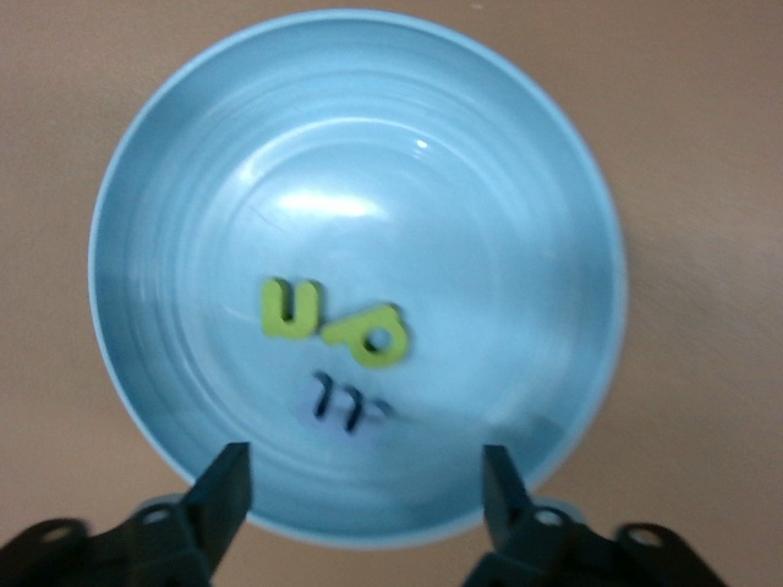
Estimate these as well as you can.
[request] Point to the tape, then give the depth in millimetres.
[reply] can't see any tape
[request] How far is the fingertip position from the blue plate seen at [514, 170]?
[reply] 123 millimeters
